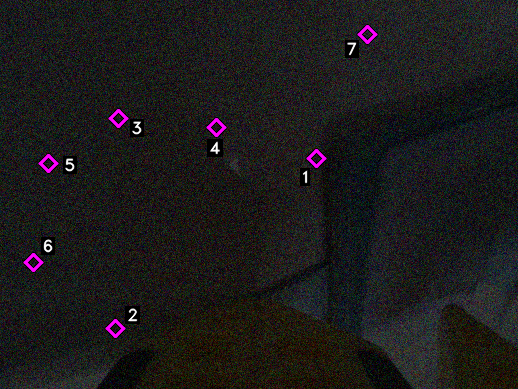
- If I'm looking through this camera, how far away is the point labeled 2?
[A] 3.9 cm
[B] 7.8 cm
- B
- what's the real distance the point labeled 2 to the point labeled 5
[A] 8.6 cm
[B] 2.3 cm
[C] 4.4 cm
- C
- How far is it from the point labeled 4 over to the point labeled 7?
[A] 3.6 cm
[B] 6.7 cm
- A
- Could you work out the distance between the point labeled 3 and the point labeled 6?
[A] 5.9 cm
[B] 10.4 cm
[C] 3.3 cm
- C
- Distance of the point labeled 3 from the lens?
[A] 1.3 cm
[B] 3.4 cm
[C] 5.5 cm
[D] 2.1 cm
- C
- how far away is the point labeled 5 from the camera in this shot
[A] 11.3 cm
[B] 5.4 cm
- B
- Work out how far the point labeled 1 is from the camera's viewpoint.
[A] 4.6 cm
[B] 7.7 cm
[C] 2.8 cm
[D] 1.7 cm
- B
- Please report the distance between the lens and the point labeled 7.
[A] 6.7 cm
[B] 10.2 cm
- A
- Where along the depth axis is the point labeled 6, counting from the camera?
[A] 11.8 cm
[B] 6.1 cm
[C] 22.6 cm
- B
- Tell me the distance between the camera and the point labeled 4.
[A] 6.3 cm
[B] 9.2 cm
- A
